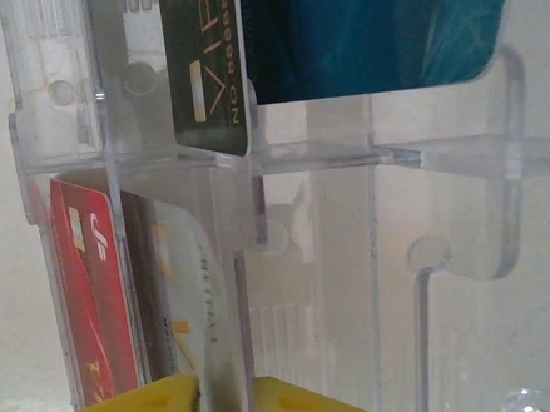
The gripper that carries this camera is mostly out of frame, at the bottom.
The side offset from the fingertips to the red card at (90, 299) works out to 3.4 centimeters left.
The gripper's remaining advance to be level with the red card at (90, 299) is 3.3 centimeters.
